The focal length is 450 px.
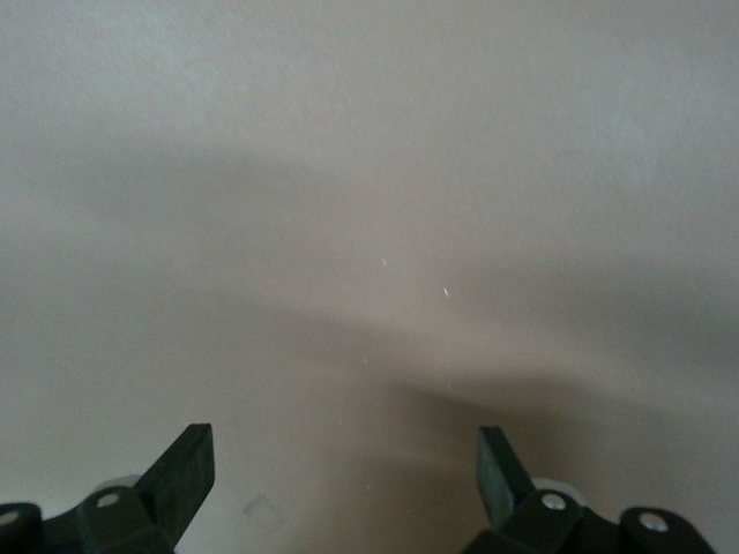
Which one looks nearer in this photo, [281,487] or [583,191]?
[583,191]

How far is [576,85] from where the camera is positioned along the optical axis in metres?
0.20

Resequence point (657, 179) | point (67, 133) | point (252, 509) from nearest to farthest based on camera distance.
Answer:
point (657, 179)
point (67, 133)
point (252, 509)

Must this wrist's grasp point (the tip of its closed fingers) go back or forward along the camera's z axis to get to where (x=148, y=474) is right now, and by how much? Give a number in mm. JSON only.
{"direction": "back", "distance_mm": 47}

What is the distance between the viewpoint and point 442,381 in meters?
0.25

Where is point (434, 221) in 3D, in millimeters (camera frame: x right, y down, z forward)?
(31, -31, 225)

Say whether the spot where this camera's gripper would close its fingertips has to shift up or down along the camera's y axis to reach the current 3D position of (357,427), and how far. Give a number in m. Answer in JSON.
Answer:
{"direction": "down", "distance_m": 0.022}

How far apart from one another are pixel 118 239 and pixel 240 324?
0.271 ft

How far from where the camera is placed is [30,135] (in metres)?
0.24

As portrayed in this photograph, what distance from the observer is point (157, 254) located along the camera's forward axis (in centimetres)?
24.7

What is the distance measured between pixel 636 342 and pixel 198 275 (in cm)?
23.5

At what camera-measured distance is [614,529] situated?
101mm

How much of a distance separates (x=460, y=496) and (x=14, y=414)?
285 mm

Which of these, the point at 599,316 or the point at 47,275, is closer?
the point at 599,316

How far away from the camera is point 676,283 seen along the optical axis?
21.9 cm

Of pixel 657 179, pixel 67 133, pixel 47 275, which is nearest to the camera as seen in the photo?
pixel 657 179

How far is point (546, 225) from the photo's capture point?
219mm

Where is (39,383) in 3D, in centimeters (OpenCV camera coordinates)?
(-20.8, 6.4, 27.7)

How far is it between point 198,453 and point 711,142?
0.25m

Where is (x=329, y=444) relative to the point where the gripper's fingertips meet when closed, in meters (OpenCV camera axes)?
(-0.015, 0.034, 0.099)

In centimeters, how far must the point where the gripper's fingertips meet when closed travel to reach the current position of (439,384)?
9.4

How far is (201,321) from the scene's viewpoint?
0.25 metres

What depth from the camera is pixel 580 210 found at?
0.22 metres

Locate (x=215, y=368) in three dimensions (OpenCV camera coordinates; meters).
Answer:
(-0.092, 0.051, 0.260)

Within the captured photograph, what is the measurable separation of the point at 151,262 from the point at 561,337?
225 millimetres

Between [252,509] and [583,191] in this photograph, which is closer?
[583,191]

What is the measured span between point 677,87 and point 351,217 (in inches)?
6.29
